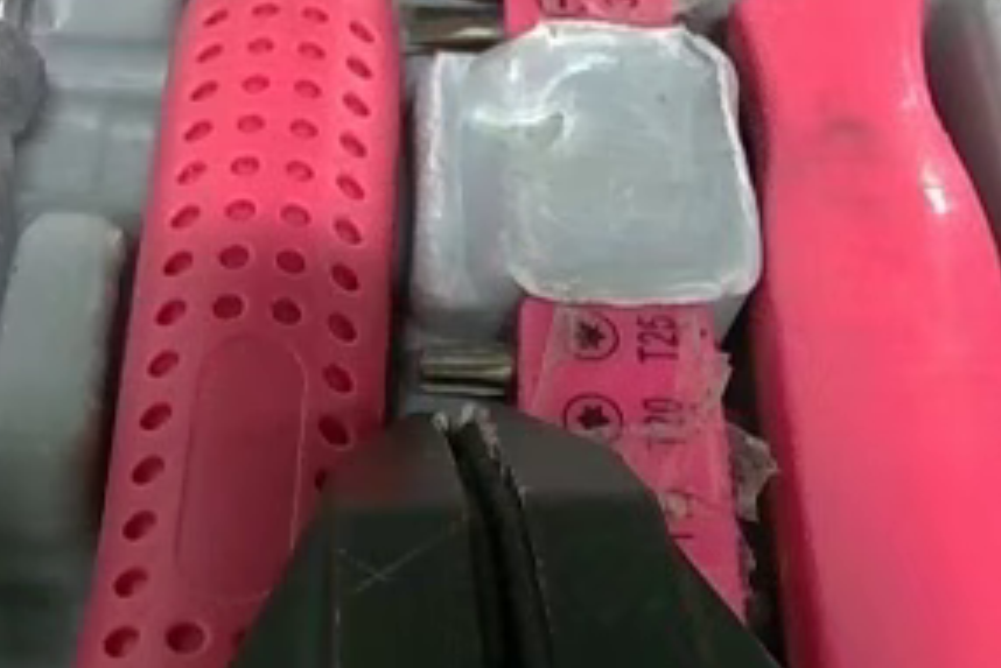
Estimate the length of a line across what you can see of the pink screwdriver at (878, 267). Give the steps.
Real size: about 1.9 cm
Endpoints: (756, 298), (990, 240)
Size in pixels = sqrt((990 - 756)^2 + (298 - 240)^2) = 241 px
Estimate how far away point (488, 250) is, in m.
0.112
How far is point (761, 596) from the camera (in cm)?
10.3
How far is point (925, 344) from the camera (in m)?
0.103
